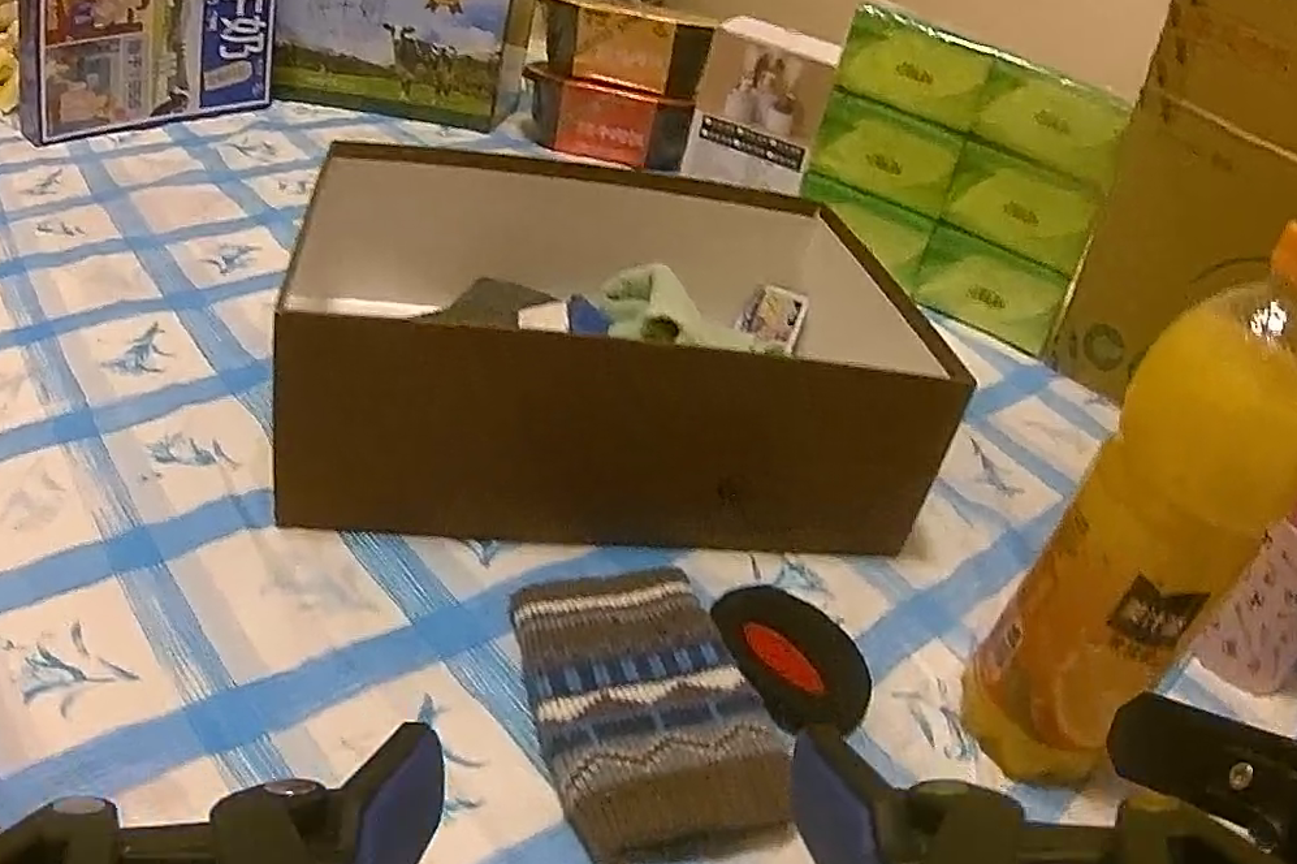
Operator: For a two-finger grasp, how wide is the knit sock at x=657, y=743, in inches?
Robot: 3.6 in
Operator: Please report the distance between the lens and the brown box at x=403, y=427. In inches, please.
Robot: 16.9 in
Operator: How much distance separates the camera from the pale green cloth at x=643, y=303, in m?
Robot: 0.592 m
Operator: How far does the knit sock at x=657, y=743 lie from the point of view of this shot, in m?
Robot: 0.371 m
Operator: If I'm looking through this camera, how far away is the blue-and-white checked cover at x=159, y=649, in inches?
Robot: 14.9 in
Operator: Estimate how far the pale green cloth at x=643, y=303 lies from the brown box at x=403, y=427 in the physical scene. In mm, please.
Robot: 217 mm
